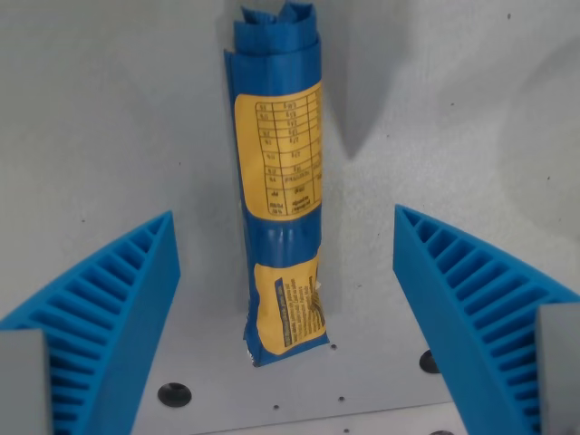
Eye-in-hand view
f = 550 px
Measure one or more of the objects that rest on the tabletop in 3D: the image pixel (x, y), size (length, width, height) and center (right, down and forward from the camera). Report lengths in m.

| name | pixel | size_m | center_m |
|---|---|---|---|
| blue and yellow wrapper | [274, 72] | [0.151, 0.035, 0.034] | [-0.004, -0.006, 0.227] |

